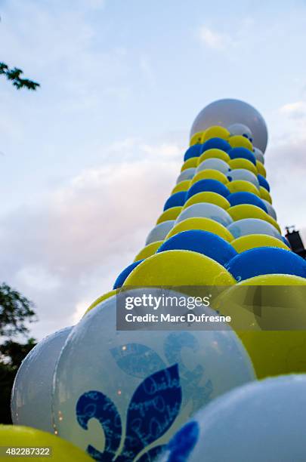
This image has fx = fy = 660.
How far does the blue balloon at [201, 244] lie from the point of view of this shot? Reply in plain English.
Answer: Looks like 2.1 metres.
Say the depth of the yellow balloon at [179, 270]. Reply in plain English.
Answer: It's about 1.7 metres away.
